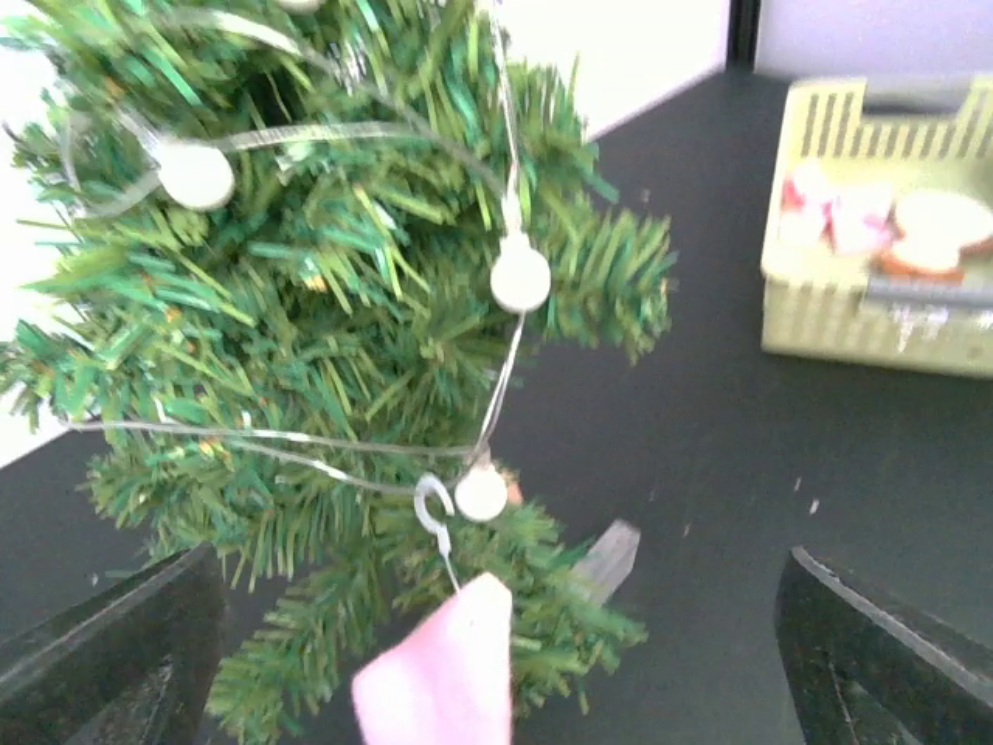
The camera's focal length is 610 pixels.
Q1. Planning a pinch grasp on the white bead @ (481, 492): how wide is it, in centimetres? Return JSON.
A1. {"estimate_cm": 1.6}

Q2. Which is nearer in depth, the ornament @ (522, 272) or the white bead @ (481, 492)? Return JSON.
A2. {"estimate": "ornament"}

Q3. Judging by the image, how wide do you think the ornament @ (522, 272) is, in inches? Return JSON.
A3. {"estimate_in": 0.6}

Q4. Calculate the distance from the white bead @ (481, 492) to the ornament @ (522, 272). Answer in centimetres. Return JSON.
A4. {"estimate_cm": 6.7}

